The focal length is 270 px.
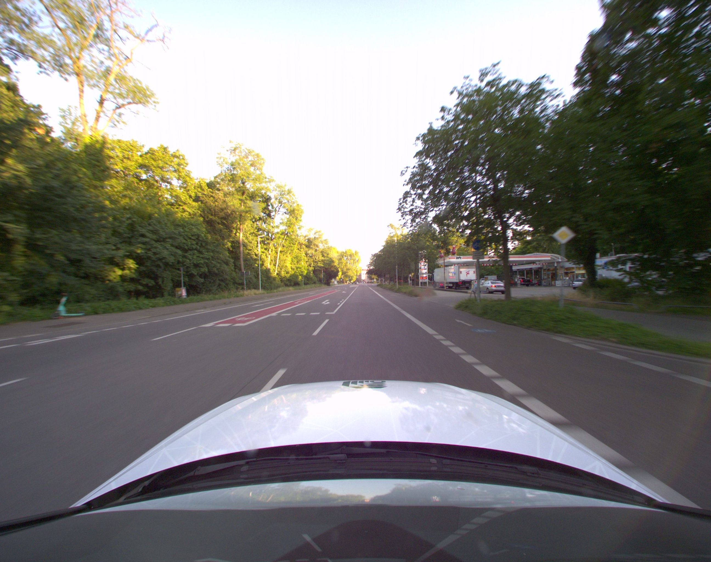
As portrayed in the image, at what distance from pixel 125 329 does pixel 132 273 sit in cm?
1106

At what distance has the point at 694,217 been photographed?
13758 mm

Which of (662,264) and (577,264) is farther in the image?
(577,264)

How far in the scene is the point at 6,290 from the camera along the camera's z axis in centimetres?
1169

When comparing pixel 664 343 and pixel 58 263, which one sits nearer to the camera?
pixel 664 343

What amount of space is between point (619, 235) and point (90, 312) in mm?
29065

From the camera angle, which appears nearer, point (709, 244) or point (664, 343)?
point (664, 343)

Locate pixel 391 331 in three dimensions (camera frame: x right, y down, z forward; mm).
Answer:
(941, 1547, 7982)

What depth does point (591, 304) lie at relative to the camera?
13.3 meters

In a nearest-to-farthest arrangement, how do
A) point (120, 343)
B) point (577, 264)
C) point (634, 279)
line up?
point (120, 343) < point (634, 279) < point (577, 264)

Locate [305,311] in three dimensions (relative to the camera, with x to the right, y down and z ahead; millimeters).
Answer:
(-2994, 1698, 14369)

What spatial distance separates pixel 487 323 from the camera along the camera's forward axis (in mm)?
9490

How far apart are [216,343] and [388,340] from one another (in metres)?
4.50

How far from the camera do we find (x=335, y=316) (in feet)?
38.8

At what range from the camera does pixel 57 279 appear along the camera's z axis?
1257 centimetres

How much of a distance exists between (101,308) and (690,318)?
26567 millimetres

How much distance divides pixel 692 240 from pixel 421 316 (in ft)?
43.0

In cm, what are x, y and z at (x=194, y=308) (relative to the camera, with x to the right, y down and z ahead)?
(-1205, 205, 1933)

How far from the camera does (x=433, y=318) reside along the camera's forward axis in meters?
10.9

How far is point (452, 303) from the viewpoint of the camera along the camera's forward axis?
56.3 ft

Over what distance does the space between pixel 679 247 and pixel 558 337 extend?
1432 cm

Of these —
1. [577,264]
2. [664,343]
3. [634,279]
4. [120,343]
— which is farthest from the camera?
[577,264]

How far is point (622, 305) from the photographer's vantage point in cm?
1277
